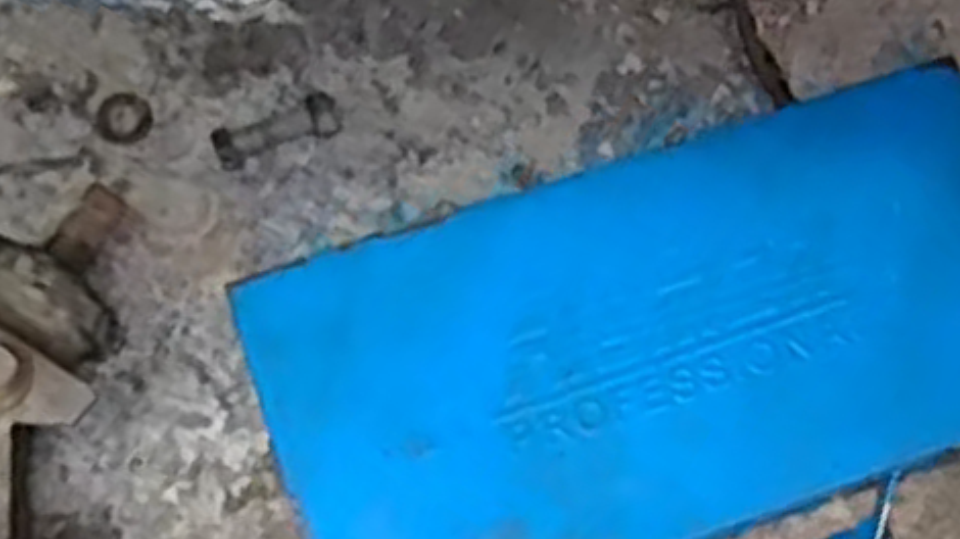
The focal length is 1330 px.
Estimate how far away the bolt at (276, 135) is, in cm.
55.3
